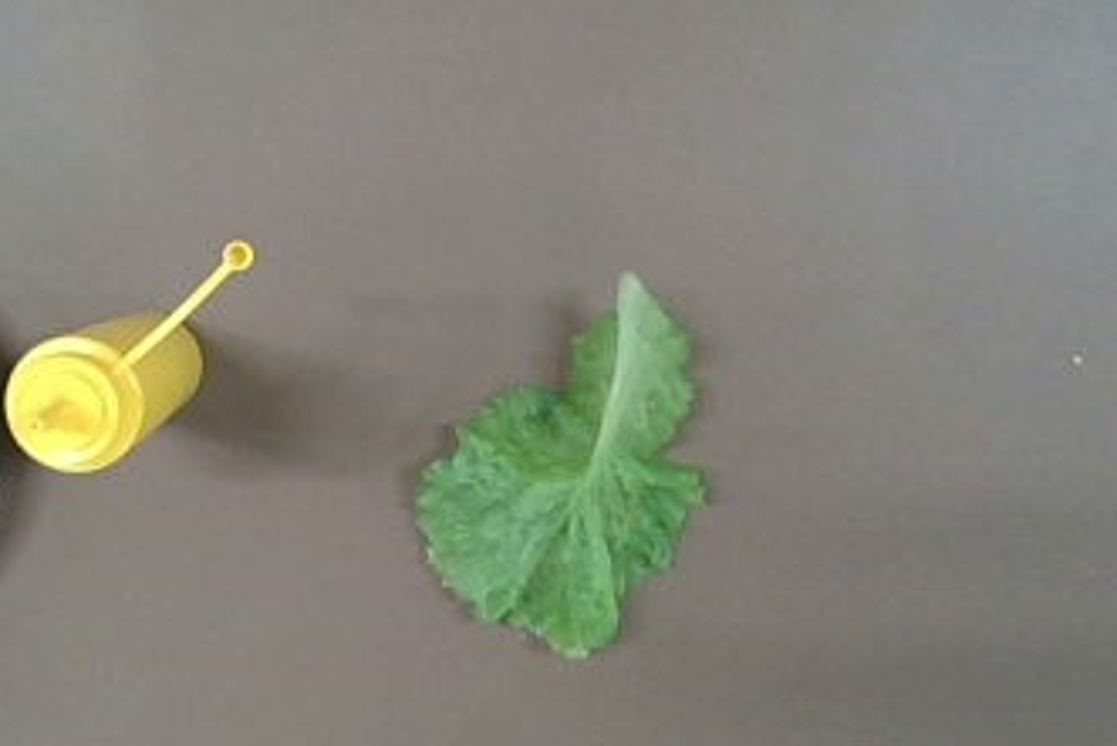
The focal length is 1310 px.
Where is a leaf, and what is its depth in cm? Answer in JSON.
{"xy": [555, 508], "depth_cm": 57.4}
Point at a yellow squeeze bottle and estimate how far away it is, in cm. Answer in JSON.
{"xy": [96, 389], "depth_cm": 43.6}
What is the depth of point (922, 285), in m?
0.581
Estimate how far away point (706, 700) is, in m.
0.602
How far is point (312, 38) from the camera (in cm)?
57.2
